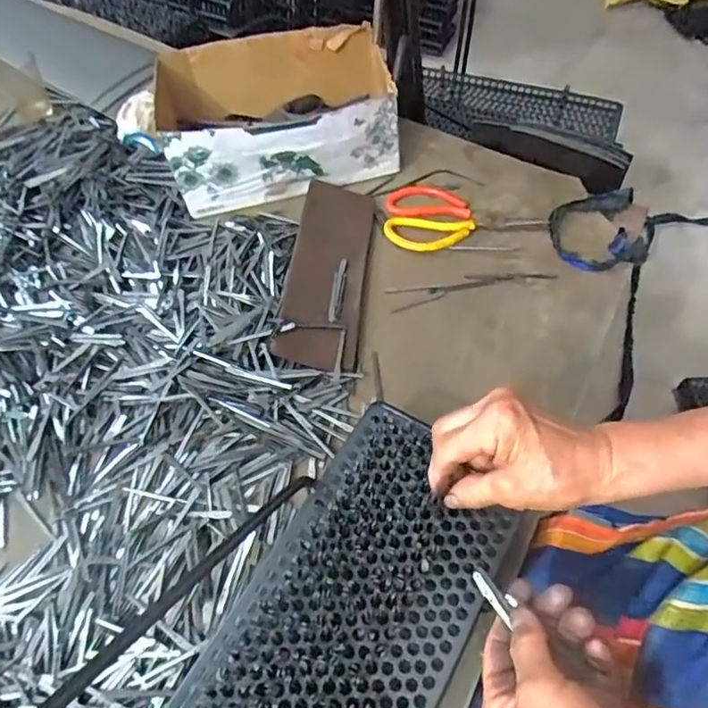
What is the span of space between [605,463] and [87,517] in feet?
1.393

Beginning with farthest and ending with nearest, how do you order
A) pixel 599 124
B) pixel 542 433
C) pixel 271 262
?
pixel 599 124
pixel 271 262
pixel 542 433

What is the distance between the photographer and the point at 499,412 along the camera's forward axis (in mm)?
348

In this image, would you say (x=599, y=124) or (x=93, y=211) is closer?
(x=93, y=211)

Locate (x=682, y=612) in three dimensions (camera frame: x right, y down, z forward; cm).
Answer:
(20.2, 15.9, 34.5)

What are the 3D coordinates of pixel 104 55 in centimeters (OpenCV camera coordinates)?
(-40.2, -48.1, 92.3)

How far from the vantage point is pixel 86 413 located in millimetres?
545

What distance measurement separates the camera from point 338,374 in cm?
56.3

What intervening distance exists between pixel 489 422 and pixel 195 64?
0.667 m

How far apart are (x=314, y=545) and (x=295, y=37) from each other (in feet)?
2.161

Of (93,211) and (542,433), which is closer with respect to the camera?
(542,433)

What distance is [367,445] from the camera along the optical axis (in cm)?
44.6

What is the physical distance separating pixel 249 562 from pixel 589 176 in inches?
23.18

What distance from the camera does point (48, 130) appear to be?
80.5cm

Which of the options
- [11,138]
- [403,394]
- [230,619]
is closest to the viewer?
[230,619]

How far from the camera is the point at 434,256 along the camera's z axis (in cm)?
65.3

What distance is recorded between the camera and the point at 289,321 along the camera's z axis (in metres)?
0.571

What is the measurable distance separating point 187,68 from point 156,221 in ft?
0.741

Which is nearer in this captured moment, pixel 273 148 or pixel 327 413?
pixel 327 413

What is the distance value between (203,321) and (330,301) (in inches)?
5.29

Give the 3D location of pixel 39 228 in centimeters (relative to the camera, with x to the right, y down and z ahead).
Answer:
(-39.0, -15.6, 70.8)

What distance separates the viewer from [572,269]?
2.061 ft

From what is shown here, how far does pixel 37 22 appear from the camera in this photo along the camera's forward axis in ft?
3.282
